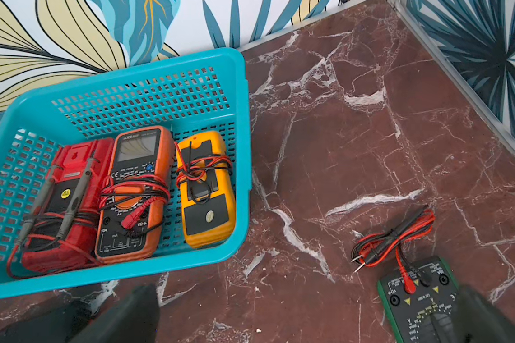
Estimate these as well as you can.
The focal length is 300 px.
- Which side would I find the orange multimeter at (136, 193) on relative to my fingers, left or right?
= left
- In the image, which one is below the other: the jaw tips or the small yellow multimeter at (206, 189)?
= The jaw tips
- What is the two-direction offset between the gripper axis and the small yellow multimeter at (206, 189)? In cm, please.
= left 12.5, down 15.8
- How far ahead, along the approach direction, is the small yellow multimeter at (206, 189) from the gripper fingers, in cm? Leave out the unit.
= 25.8
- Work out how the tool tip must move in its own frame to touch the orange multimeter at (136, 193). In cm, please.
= left 21.4, down 16.1, forward 25.3
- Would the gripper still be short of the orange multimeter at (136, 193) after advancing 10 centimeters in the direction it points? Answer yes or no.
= Yes
